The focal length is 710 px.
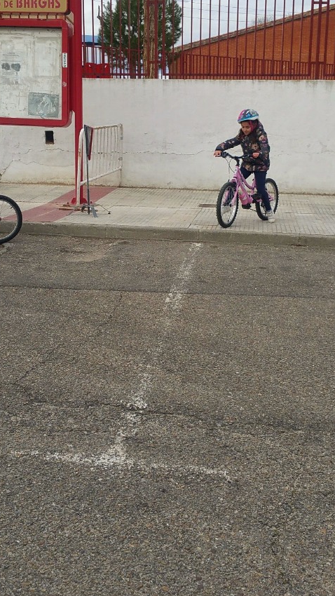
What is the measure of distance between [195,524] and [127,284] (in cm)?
417

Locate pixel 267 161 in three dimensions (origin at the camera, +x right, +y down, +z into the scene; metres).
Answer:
(1.36, -1.85, 9.65)

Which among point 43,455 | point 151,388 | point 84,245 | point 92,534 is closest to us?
point 92,534

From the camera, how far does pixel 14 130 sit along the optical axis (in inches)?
510

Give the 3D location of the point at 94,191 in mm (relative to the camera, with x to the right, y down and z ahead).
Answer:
(-1294, -1888, 12554)

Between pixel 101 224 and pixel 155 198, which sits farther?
pixel 155 198

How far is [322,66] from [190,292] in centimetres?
735

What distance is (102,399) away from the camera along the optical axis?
13.9 feet

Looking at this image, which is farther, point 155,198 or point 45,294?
point 155,198

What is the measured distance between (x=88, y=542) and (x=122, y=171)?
10.7 meters

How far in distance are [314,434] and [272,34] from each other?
9.99 meters

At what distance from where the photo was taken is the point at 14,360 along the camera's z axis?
4.86 metres

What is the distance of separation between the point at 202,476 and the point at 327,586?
875mm

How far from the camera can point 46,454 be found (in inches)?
140

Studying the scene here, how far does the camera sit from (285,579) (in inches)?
105

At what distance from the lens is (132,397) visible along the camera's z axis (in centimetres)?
428

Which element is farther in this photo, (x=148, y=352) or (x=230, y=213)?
(x=230, y=213)

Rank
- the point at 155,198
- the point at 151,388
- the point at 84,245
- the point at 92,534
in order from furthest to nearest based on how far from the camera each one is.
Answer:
the point at 155,198 > the point at 84,245 > the point at 151,388 > the point at 92,534

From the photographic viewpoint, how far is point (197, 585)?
8.61ft

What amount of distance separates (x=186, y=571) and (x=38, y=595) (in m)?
0.55

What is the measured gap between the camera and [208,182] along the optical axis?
12941 millimetres

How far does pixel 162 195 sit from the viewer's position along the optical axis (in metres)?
12.3

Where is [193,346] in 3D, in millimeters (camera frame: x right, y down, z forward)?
(193, 356, 5227)
